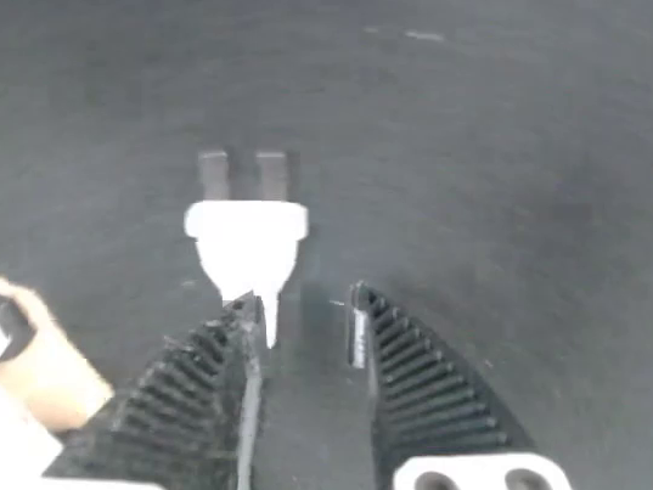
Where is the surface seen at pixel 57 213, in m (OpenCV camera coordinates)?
(-0.066, -0.008, 0.134)

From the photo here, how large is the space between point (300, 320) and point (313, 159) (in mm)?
46

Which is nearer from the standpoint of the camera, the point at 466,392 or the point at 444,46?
the point at 466,392

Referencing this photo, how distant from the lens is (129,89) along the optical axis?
0.121 m

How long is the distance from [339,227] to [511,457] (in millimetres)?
71

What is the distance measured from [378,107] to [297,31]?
24 mm

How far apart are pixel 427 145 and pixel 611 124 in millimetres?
42

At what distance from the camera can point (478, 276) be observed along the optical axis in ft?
0.479

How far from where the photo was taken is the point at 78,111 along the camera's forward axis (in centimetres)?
12.3

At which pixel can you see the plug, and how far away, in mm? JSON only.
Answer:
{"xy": [243, 240], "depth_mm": 131}

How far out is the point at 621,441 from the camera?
176 mm

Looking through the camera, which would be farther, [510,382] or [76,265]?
[510,382]

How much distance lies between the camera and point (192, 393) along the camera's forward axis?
0.311ft

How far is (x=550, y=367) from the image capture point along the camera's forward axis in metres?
0.160

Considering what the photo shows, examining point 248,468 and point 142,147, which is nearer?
point 142,147

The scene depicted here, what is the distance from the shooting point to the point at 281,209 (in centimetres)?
13.3

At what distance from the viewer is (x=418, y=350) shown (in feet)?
0.345

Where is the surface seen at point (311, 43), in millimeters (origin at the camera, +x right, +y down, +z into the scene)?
(-3, -44, 118)
